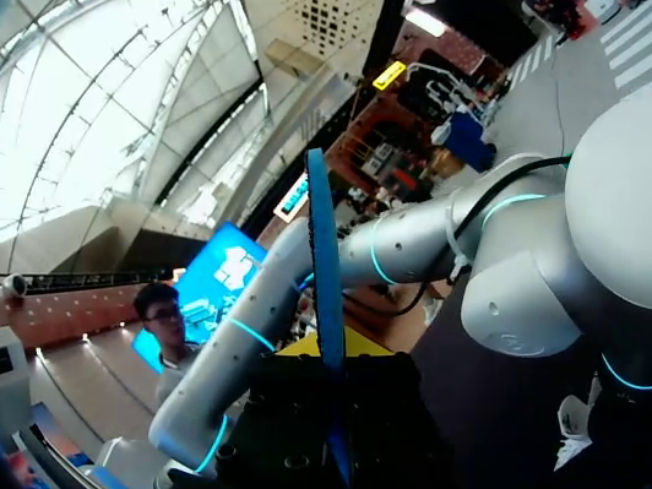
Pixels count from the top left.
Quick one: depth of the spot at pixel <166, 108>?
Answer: It's 366.4 cm away.
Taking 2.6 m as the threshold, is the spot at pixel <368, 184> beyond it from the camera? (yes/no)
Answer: yes
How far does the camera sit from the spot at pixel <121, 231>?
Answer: Close to 417.3 cm.
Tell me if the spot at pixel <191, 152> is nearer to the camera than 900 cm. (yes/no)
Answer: yes
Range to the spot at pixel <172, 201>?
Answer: I'd estimate 521.8 cm.
